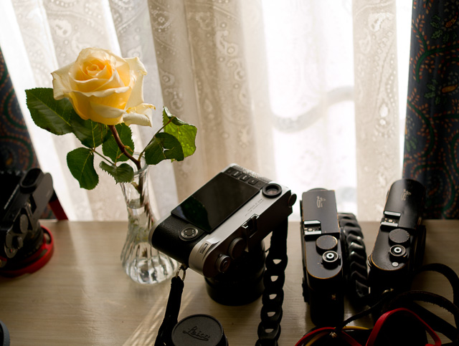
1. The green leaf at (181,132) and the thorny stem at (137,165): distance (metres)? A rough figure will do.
0.06
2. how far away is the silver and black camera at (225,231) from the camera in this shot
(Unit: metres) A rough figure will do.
0.76
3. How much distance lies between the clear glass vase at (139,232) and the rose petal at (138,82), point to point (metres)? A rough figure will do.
0.19
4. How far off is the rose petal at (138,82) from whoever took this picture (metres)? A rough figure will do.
0.75
